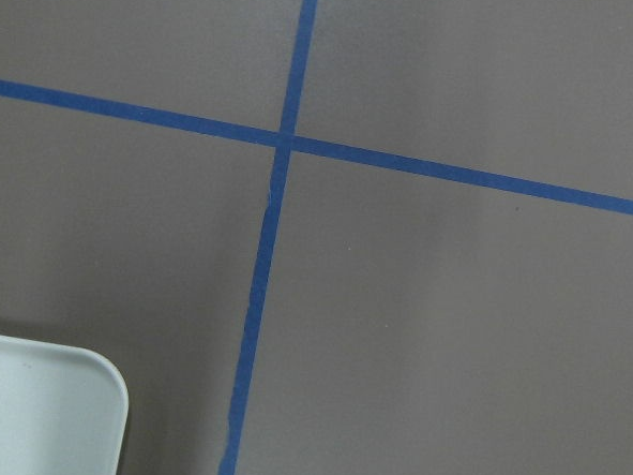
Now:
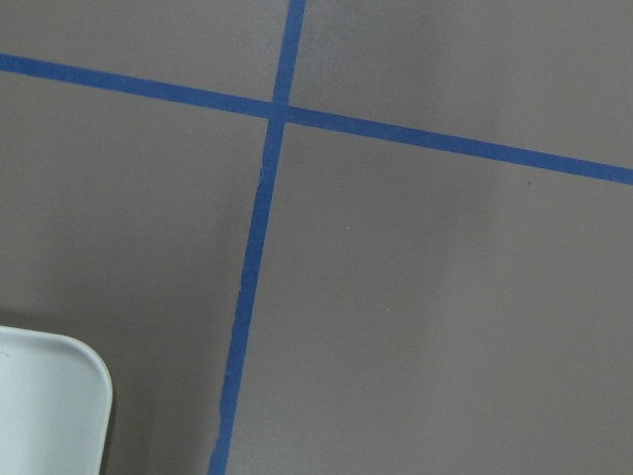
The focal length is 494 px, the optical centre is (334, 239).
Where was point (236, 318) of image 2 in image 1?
[244, 333]
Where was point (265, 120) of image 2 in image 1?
[272, 149]
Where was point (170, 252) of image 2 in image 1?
[183, 271]
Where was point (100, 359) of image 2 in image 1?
[117, 371]
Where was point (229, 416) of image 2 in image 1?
[237, 426]
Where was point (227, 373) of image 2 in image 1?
[235, 385]
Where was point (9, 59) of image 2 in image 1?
[34, 91]
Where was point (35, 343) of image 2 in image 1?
[56, 356]
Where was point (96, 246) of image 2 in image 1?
[114, 265]
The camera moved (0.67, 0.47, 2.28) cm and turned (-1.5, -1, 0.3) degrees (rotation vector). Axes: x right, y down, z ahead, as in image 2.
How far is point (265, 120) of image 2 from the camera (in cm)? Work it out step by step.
Match in image 1: (272, 149)
Lens distortion: small
Corrected for the turn = (272, 149) rotated by (1.5, 1, -0.3) degrees = (280, 136)
Parallax in y = 136 - 120 = 16 px
Pixels from centre = 136 - 239 = -103 px
Depth = (focal length * move down - pixels from centre * move ahead) / parallax = (494 * 0.47 - (-103) * 2.28) / 16 = (232.18 - (-234.84)) / 16 = 467.02 / 16 = 29.2 cm
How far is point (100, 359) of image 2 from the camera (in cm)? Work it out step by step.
Match in image 1: (117, 371)
Lens distortion: small
Corrected for the turn = (117, 371) rotated by (1.5, 1, -0.3) degrees = (129, 357)
Parallax in x = 129 - 100 = 29 px
Pixels from centre = 129 - 334 = -205 px
Depth = (focal length * move right - pixels from centre * move ahead) / parallax = (494 * 0.67 - (-205) * 2.28) / 29 = (330.98 - (-467.4)) / 29 = 798.38 / 29 = 27.5 cm
